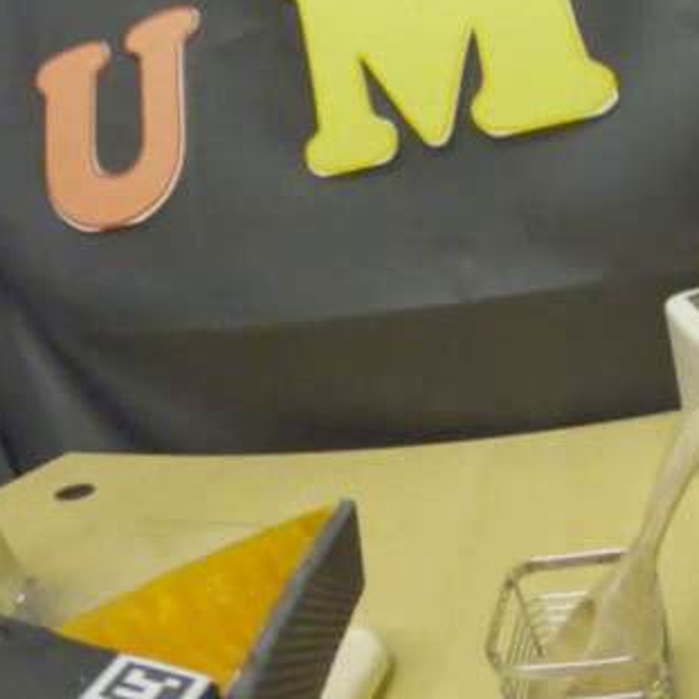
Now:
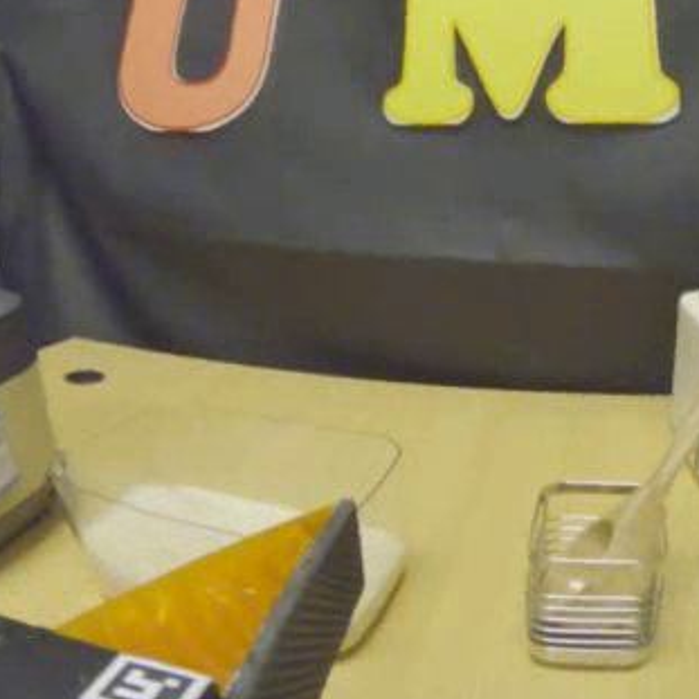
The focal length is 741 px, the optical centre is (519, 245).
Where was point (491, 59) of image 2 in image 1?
[405, 84]
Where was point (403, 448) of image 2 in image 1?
[394, 518]
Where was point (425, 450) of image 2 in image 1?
[419, 515]
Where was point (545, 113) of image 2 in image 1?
[475, 130]
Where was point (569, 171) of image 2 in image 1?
[516, 188]
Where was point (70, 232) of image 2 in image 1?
[44, 351]
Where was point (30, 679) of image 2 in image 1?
on the gripper
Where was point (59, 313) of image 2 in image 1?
[54, 435]
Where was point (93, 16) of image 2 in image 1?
[11, 124]
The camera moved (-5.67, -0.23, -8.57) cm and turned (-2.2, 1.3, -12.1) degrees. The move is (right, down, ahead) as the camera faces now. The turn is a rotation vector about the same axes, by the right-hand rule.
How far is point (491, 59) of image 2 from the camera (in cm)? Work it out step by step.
In image 1: (405, 84)
Lens distortion: too large to triangulate
Depth by eye ≈ 83.3 cm
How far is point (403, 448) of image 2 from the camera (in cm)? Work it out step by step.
In image 1: (394, 518)
Lens distortion: too large to triangulate
Depth by eye ≈ 68.3 cm
